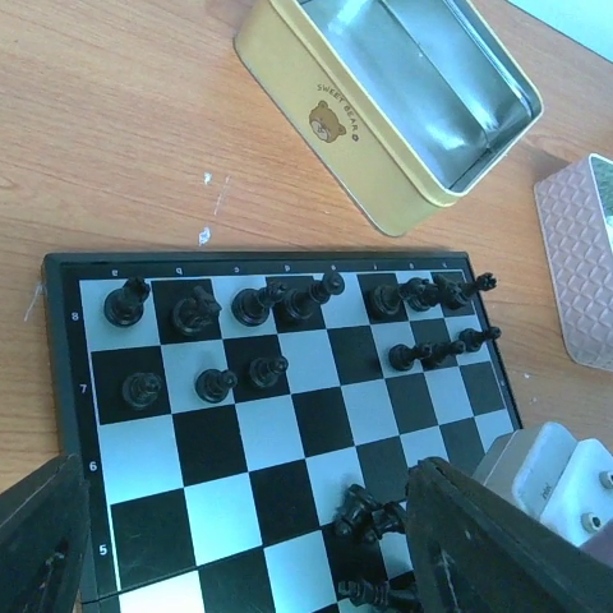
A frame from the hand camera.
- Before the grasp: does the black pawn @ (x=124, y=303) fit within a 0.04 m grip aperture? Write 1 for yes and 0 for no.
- 1
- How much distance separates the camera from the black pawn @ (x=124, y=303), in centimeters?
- Approximately 20.9 cm.
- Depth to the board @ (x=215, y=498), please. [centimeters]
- Approximately 21.7 cm.
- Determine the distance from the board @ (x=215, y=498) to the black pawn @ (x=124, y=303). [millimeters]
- 93 mm or so.
